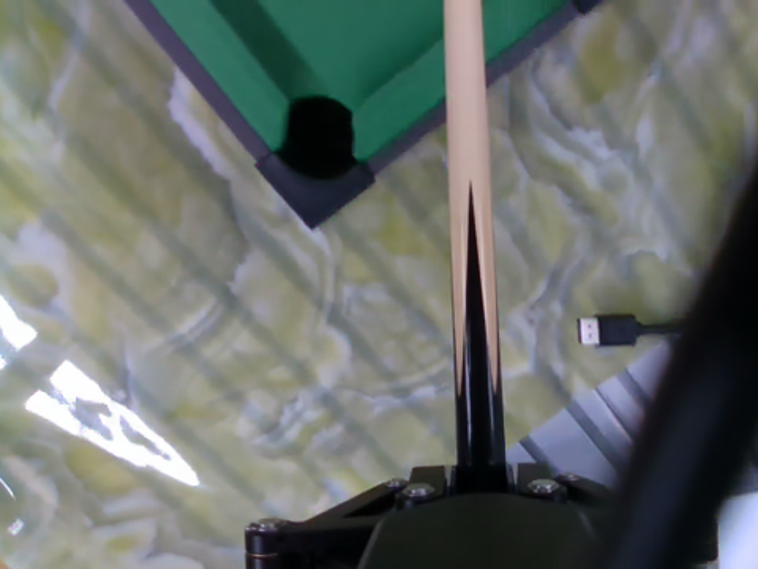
1. How far from the camera would you say the black corner pocket at column 316, row 150 is?
around 33.2 centimeters
2. Check whether the black corner pocket at column 316, row 150 measures more than 2 centimeters from side to side.
yes
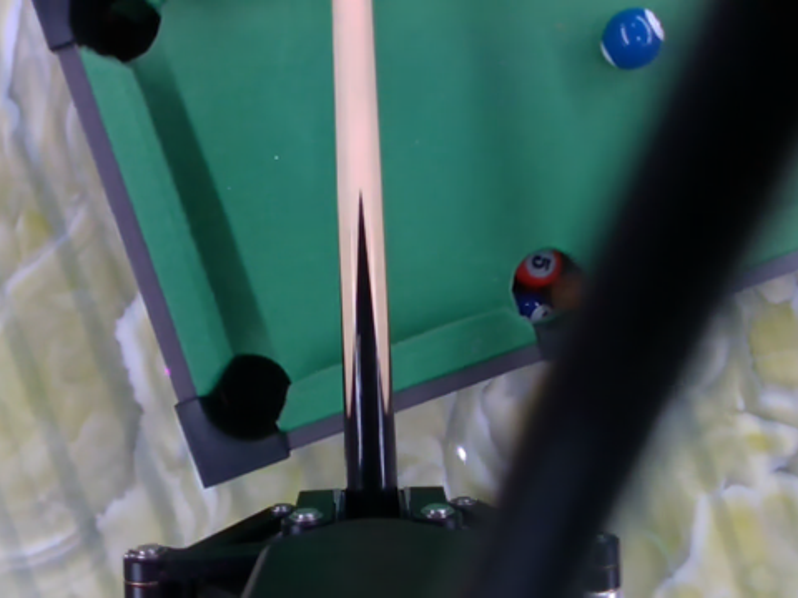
3. How far from the camera would you say the blue pool ball at column 634, row 35 is?
around 32.0 centimeters
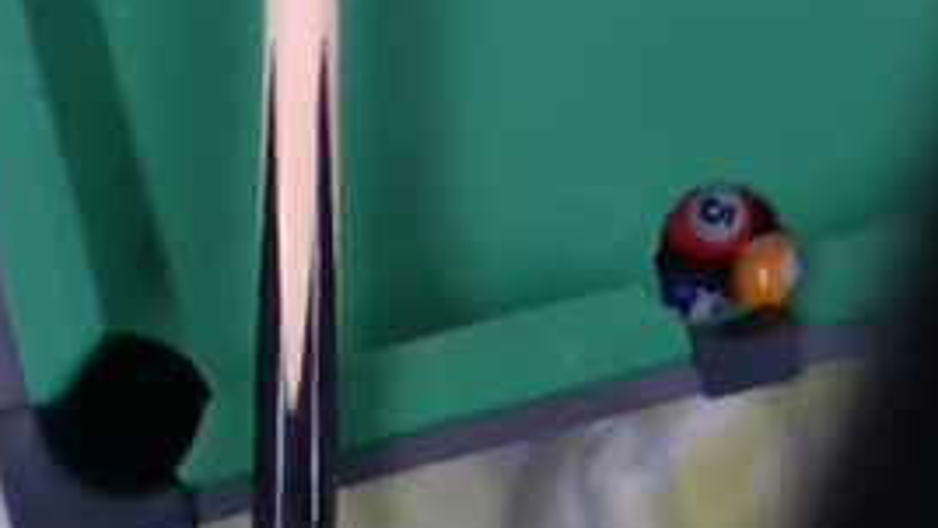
4. How far from the camera would you say the black corner pocket at column 124, row 417 is?
around 36.7 centimeters
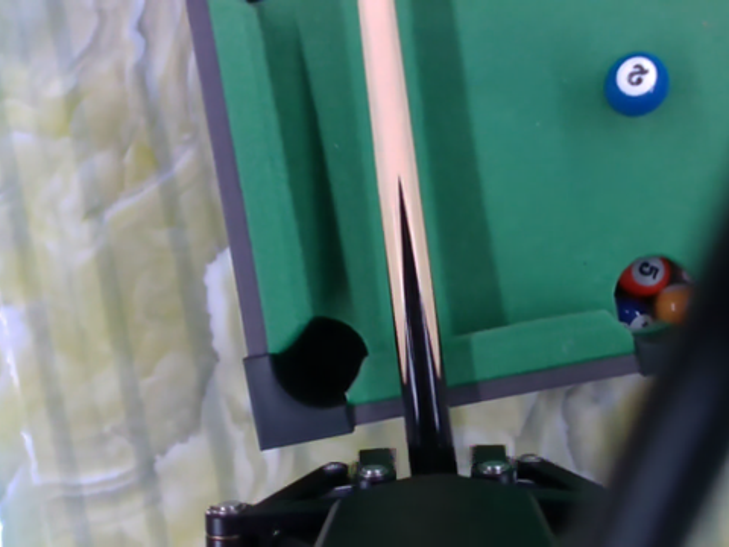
5. How far from the camera would you say the black corner pocket at column 319, row 363 is?
around 29.1 centimeters
